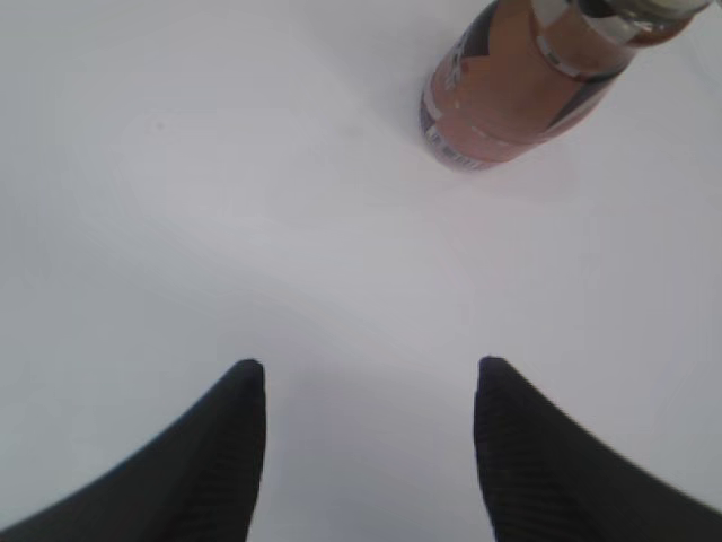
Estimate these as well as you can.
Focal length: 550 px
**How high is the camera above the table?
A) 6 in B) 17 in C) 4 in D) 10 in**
D) 10 in

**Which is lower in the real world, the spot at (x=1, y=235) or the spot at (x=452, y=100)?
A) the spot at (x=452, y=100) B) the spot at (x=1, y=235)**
B) the spot at (x=1, y=235)

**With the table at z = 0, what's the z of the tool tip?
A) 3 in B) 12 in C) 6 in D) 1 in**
C) 6 in

